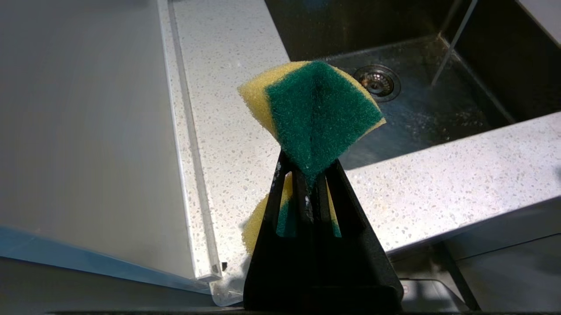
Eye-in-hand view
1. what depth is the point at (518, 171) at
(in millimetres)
339 millimetres
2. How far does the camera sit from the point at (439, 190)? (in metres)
0.324 metres
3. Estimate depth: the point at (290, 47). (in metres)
0.675 metres
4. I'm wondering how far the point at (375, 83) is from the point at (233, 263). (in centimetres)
58.0 centimetres
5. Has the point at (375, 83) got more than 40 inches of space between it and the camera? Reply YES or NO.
NO
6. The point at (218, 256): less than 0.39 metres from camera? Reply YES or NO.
YES
